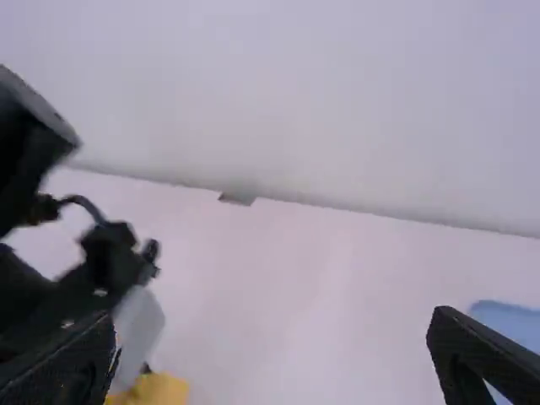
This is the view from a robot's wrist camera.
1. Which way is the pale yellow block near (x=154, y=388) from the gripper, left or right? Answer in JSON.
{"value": "left"}
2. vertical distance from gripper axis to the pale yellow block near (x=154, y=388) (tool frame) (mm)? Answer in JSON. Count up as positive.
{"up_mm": -126}
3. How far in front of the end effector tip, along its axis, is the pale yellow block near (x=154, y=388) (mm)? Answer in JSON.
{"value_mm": 69}
